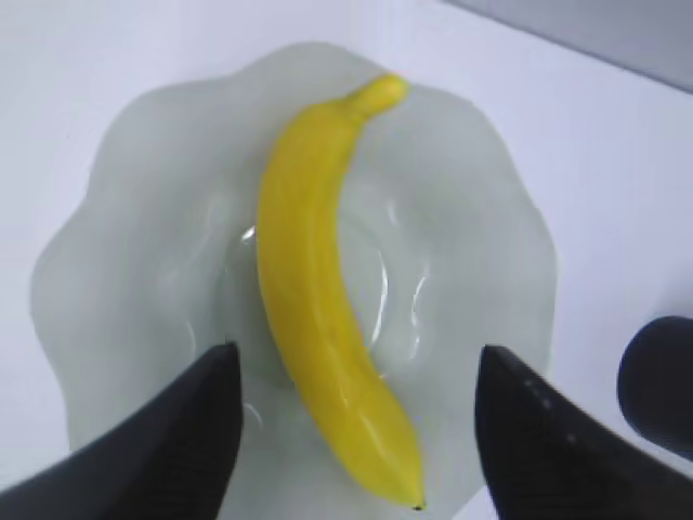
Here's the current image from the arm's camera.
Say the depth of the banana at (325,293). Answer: approximately 24.1 cm
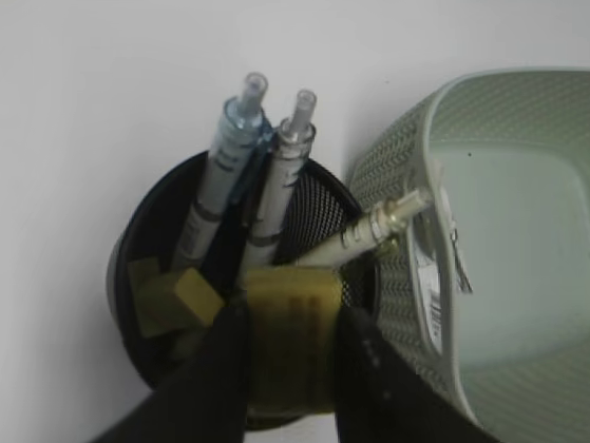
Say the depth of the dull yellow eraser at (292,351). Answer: approximately 11.3 cm
